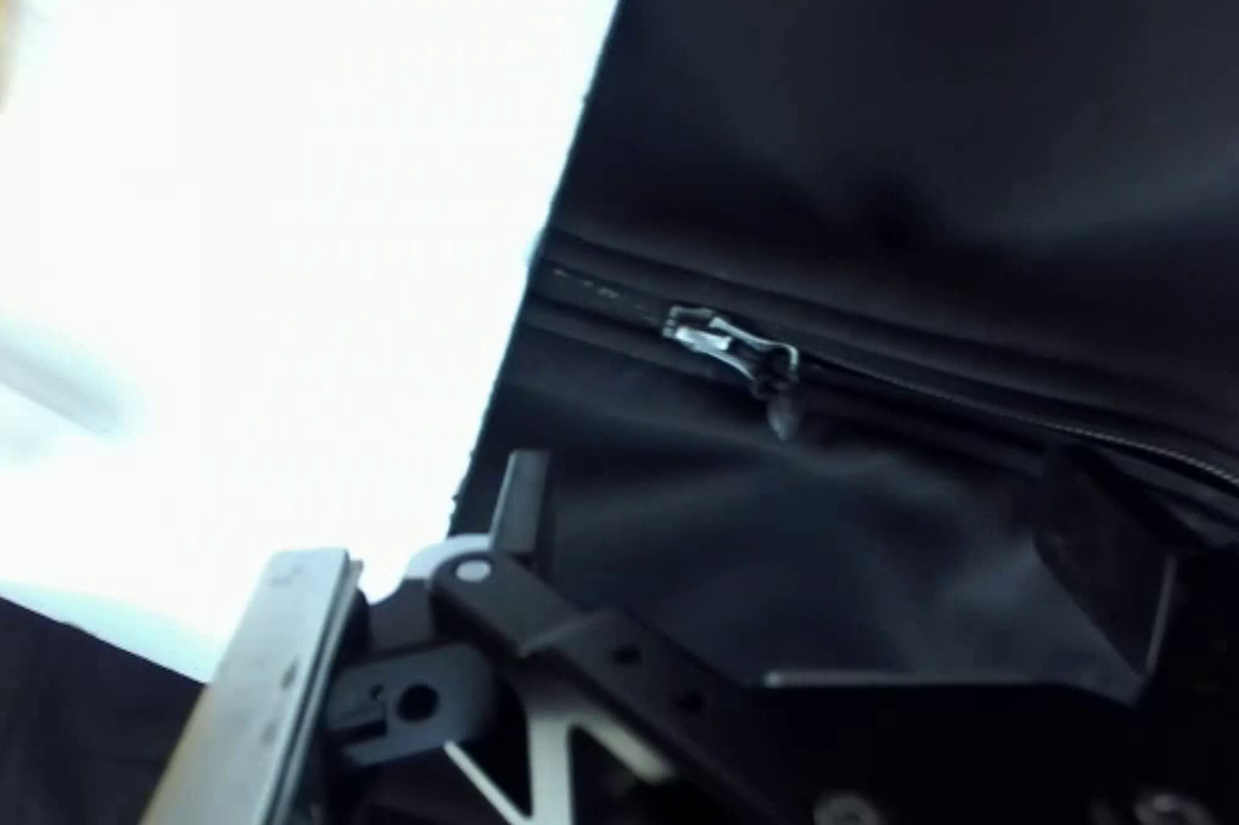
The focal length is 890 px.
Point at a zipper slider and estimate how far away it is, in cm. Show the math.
Location: (699, 327)
Endpoints: (691, 307), (801, 405)
Apparent size = sqrt((801 - 691)**2 + (405 - 307)**2) = 147 px
Physical size ~ 3.3 cm
Depth = focal length * physical size / apparent size = 890 * 3.3 / 147 = 20.0 cm
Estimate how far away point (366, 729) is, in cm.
11.2
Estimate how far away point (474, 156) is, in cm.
17.9
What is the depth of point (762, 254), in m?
0.184
